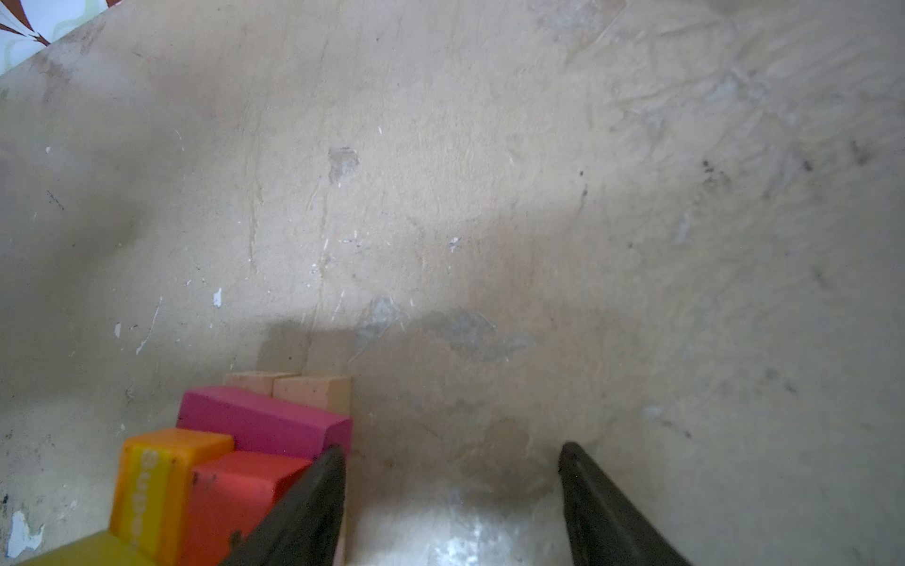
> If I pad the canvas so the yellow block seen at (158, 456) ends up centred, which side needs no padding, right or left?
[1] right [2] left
1
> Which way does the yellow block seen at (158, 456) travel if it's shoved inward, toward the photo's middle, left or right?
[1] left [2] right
2
